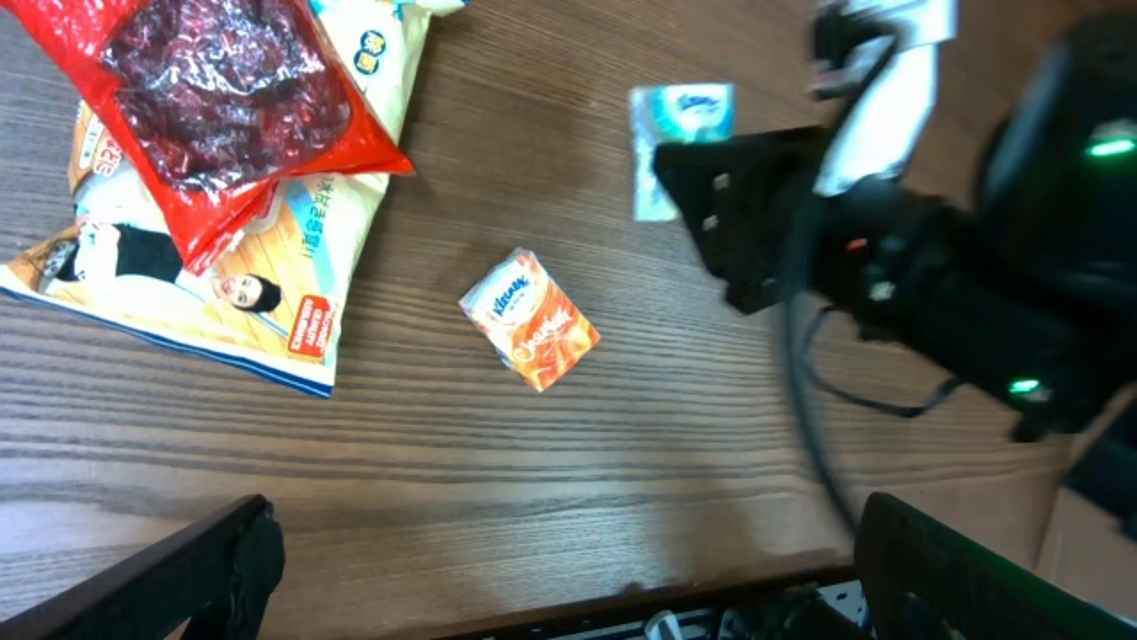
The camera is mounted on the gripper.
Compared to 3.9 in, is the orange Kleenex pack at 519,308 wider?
Nope
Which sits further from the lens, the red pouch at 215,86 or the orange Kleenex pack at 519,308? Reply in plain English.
Depth comparison of the orange Kleenex pack at 519,308 and the red pouch at 215,86: the farther is the orange Kleenex pack.
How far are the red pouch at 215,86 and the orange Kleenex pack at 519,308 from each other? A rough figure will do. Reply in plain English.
Between the red pouch at 215,86 and the orange Kleenex pack at 519,308, the distance is 7 in.
